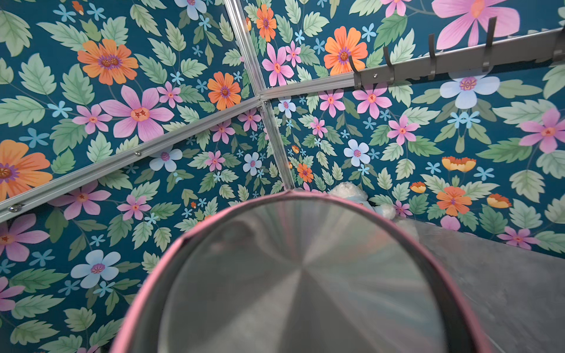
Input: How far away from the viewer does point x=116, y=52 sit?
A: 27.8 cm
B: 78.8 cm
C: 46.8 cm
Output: C
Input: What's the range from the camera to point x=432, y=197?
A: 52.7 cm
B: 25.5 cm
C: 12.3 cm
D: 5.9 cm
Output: A
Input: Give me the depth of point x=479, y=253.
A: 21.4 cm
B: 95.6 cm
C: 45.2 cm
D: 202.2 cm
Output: C
